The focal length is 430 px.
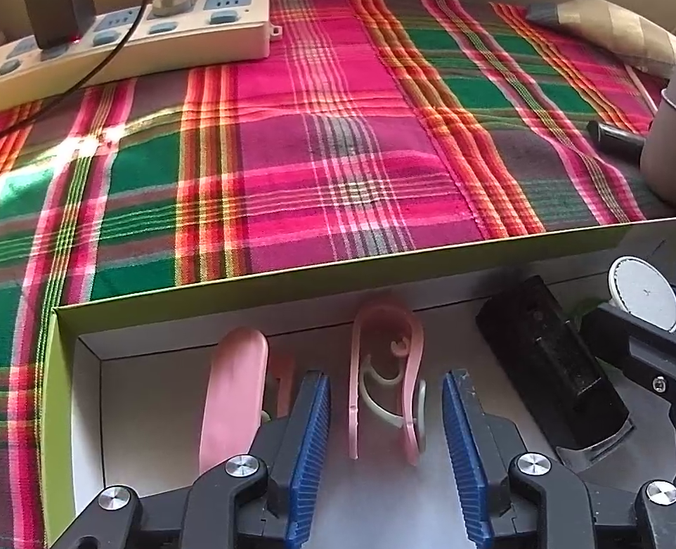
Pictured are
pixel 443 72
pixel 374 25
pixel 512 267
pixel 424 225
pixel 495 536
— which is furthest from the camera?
pixel 374 25

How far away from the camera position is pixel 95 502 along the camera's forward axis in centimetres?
6.6

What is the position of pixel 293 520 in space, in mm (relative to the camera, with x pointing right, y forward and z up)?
(-9, 71, -45)

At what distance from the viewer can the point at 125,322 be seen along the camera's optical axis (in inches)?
4.68

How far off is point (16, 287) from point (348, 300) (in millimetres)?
145

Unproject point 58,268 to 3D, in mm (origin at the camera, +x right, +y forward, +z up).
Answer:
(-119, 157, 2)

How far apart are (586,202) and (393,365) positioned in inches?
5.71

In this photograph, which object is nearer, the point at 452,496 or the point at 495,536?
the point at 495,536

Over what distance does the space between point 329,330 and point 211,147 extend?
4.38 inches

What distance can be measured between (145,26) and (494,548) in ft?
1.025

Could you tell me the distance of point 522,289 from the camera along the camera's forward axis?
134 millimetres

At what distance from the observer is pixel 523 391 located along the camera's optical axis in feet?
0.431

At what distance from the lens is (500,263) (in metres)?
0.137

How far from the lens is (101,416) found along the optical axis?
0.124 metres

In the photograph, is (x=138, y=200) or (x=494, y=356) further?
(x=138, y=200)

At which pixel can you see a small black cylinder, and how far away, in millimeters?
[613,139], 219 millimeters

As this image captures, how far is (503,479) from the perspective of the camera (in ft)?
0.230

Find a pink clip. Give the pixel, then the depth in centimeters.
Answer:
(385, 378), 12.4 centimeters

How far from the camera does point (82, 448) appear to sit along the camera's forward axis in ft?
0.346
